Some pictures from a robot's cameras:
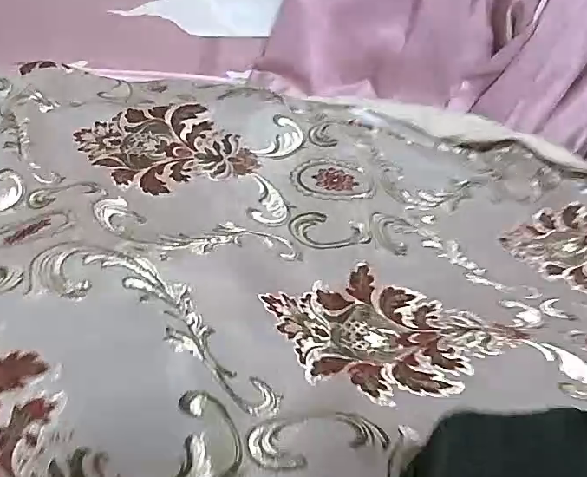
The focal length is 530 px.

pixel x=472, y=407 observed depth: 28 centimeters
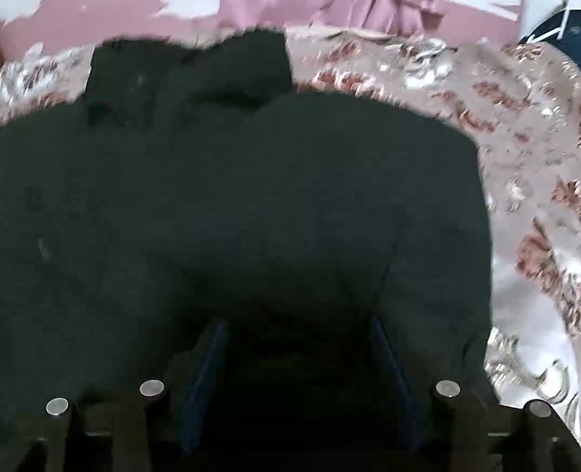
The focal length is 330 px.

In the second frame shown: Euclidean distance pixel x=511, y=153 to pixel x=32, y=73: 125 centimeters
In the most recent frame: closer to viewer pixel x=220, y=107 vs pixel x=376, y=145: pixel x=376, y=145
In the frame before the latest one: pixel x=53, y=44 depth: 80 centimeters
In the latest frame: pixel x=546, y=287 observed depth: 18 centimeters
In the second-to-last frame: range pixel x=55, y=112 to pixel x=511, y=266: 50 centimeters
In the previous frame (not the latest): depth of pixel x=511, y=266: 49 centimeters
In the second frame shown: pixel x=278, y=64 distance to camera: 26 centimeters
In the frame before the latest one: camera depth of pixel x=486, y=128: 79 centimeters
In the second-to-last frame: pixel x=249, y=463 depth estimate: 23 centimeters
